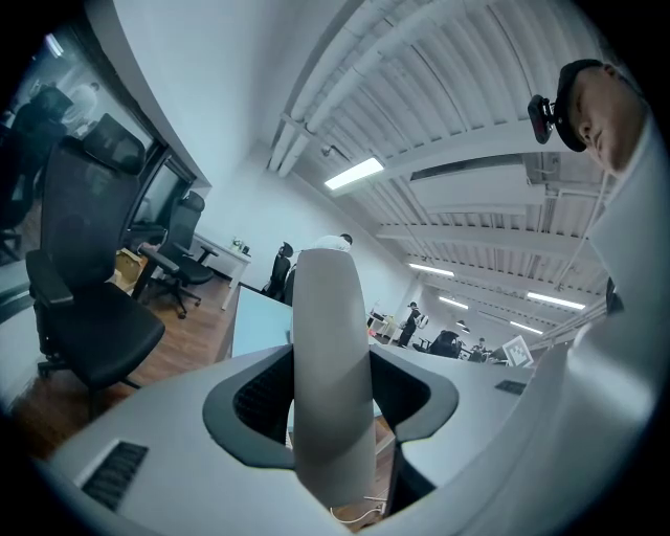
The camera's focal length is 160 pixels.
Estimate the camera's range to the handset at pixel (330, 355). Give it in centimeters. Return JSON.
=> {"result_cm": 9.6}
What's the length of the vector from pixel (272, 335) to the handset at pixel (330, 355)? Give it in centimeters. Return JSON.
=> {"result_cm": 54.5}
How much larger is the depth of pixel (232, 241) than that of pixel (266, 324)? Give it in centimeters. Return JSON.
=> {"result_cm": 113.5}
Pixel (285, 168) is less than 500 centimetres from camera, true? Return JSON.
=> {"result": true}
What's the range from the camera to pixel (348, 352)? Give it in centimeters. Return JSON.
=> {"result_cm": 9.8}
